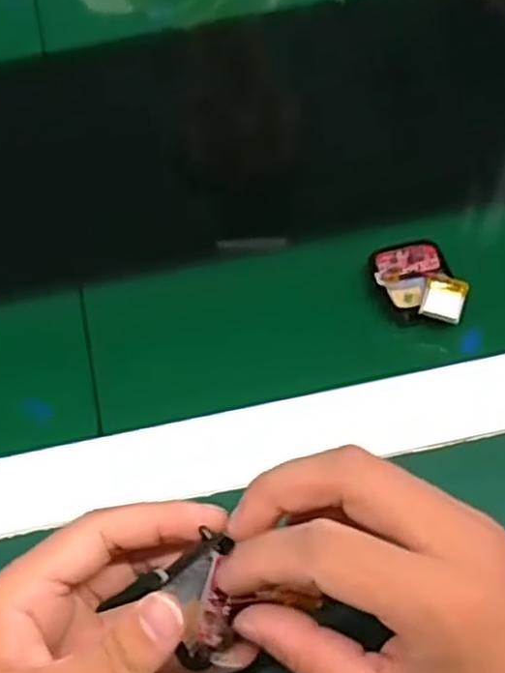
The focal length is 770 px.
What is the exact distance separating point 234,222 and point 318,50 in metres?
0.233

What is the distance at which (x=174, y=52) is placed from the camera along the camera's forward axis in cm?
112.5

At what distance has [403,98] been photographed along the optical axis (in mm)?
1071

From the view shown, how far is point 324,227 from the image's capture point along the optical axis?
113.1 cm

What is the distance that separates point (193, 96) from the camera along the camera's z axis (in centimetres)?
112.9

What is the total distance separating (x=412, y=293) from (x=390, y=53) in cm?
73.3

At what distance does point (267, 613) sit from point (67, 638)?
0.235 ft

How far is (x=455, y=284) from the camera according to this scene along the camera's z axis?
392 mm

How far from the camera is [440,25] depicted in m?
1.031

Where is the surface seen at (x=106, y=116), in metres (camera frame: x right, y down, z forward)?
(-0.214, -0.309, 1.208)

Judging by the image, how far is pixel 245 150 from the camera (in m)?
1.109

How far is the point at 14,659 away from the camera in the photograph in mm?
231

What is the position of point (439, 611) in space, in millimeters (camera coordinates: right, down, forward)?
(54, 79, 212)

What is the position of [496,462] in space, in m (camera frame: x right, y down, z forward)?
(0.111, 0.059, 0.352)

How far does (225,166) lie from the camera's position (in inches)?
43.90
